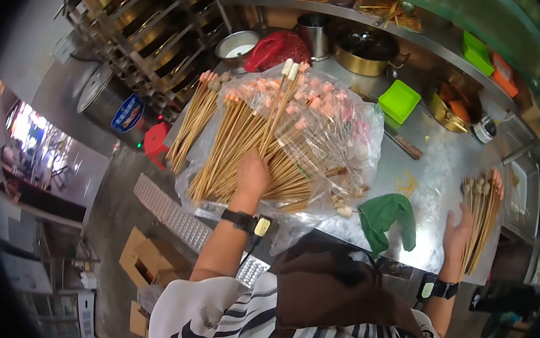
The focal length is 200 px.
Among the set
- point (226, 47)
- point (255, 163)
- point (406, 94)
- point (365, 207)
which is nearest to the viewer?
point (255, 163)

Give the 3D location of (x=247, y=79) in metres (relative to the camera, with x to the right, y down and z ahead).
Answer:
(-0.067, -0.245, 0.503)

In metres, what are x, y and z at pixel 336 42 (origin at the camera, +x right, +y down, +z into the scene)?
(0.257, -0.496, 0.623)

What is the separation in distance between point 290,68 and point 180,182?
0.512m

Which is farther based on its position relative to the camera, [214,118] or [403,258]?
[214,118]

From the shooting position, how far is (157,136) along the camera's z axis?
4.690 ft

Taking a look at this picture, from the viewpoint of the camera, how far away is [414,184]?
0.489m

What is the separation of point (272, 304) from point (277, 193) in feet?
1.154

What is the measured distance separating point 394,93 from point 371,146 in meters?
0.297

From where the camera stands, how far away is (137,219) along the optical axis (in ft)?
5.256

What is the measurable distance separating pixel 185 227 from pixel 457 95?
1.938 metres

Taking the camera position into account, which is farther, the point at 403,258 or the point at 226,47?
the point at 226,47

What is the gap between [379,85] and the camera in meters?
0.702

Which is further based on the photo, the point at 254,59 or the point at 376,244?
the point at 254,59

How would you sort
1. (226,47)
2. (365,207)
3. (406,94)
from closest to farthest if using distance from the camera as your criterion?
(365,207), (406,94), (226,47)

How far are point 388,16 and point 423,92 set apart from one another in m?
0.443

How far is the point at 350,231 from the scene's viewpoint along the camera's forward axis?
0.506 metres

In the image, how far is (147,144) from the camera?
1.436 m

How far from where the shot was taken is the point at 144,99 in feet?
4.400

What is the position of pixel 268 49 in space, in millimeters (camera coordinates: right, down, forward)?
(-12, -437, 630)

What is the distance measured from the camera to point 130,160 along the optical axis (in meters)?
1.771

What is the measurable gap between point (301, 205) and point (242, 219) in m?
0.190

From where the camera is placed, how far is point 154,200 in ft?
5.309
